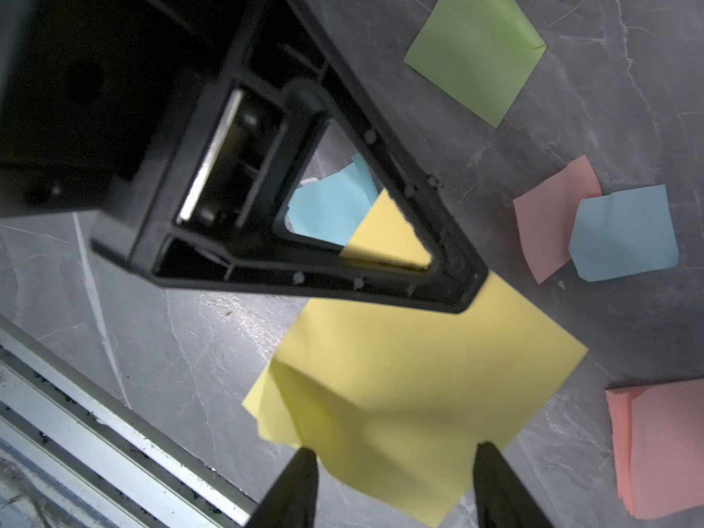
Measure the width of the blue page seen at (623, 239) from the image. (Unit: cm) 6.6 centimetres
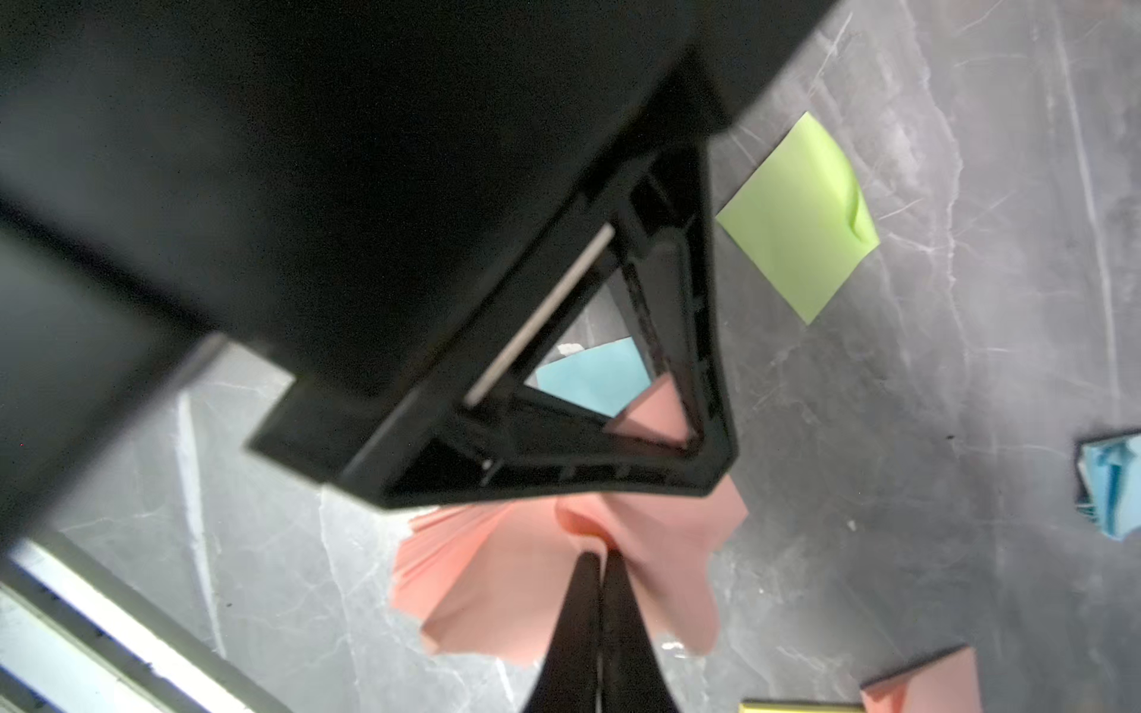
Measure the width of the green note seen at (798, 218) from the image. (Unit: cm) 7.3 centimetres
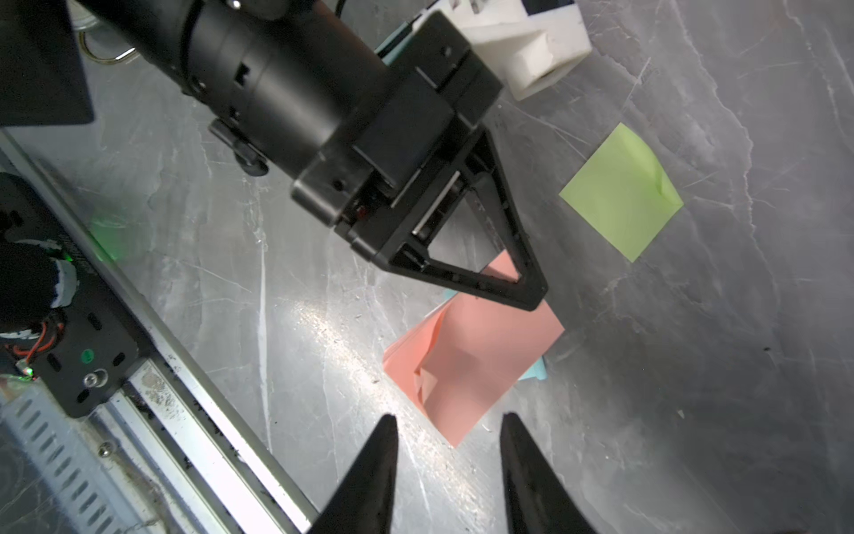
Measure the width of the pink page from the image. (Unit: cm) 6.3 centimetres
